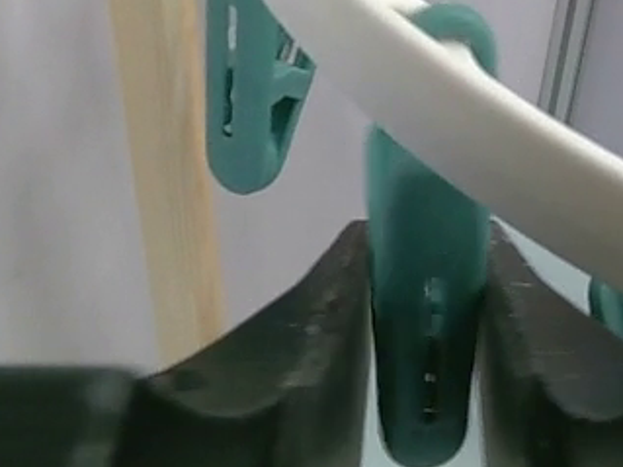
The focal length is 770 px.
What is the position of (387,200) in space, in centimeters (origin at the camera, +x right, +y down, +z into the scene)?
(1.0, -0.5, 10.4)

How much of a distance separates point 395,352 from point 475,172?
4.0cm

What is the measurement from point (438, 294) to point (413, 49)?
0.040 meters

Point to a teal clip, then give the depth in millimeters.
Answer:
[424, 340], 115 millimeters

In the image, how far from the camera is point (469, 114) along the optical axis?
8.3 centimetres

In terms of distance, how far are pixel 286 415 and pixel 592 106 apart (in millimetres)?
741

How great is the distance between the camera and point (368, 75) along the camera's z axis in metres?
0.088

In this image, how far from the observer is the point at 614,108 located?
2.357ft

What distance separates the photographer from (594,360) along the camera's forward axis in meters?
0.079

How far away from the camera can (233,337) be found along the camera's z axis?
0.310 feet

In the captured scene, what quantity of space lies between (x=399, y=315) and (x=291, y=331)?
2.4 cm

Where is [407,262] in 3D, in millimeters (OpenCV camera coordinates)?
(13, 4, 108)

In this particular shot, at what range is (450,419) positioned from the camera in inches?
4.78

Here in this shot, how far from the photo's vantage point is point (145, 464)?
44mm

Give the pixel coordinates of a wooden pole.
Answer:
[151,8]

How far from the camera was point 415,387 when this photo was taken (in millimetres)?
119
